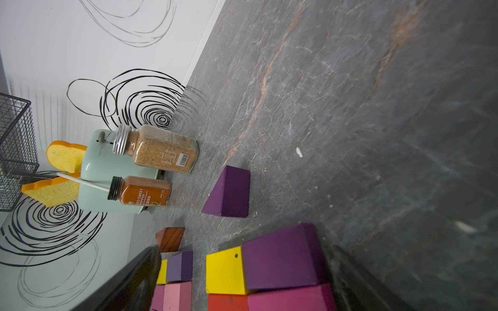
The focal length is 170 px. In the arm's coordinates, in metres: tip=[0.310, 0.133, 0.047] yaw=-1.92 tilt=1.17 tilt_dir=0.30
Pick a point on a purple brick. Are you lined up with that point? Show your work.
Purple brick: at (280, 258)
Spot straight below the gripper: (280, 250)
Gap right in the picture ≈ 0.000 m
Gap up in the picture ≈ -0.004 m
Picture right, in the arm's axes = (cos(yaw), sin(yaw)) = (cos(-1.92), sin(-1.92)) = (-0.342, -0.940)
Picture up, in the arm's axes = (-sin(yaw), cos(yaw)) = (0.940, -0.342)
Move = gap right × picture right + gap up × picture up = 0.000 × (-0.342, -0.940) + (-0.004) × (0.940, -0.342) = (-0.004, 0.001) m
Goal = tip + move = (0.310, 0.133) + (-0.004, 0.001) = (0.306, 0.134) m
Length of the move = √((-0.004)² + 0.001²) = 0.004 m
Lined up (within 0.02 m)? 0.004 < 0.02, so yes
